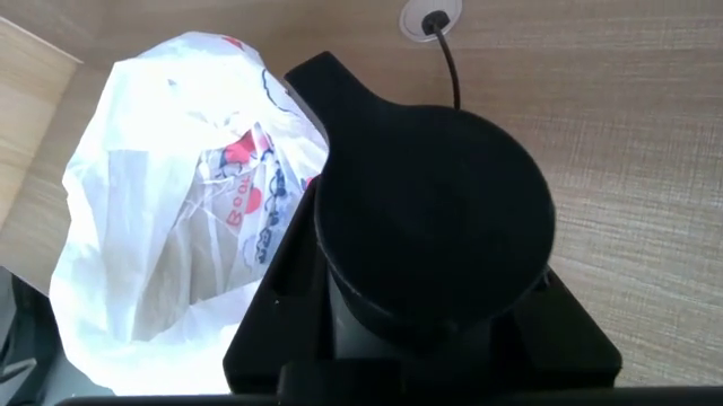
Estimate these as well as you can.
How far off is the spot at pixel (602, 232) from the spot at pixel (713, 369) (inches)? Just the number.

3.3

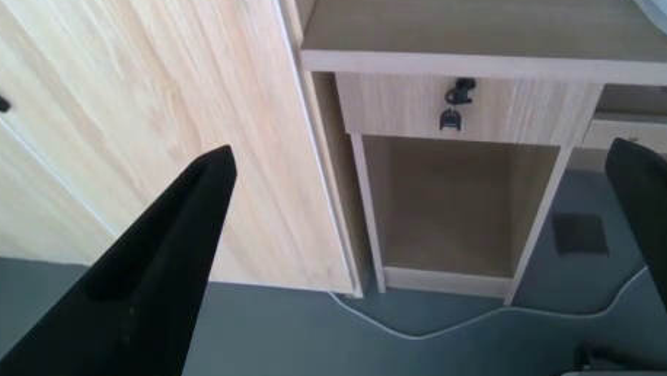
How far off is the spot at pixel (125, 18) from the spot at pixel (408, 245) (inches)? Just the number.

27.3

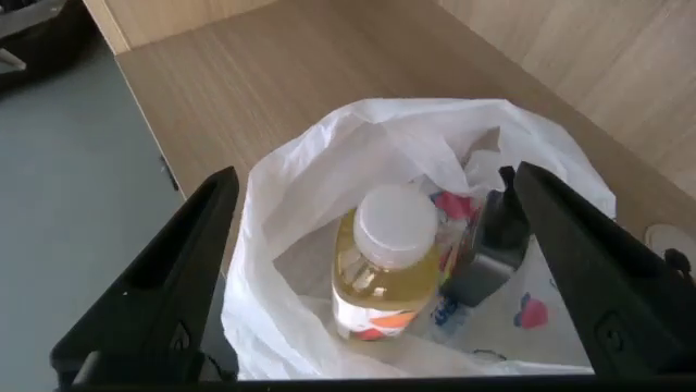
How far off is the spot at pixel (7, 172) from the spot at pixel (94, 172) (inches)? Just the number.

10.3

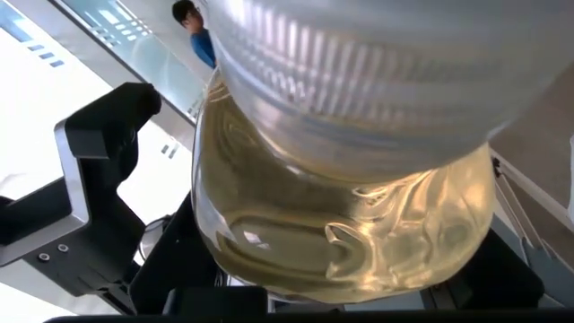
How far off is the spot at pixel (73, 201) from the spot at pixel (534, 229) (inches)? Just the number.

46.0

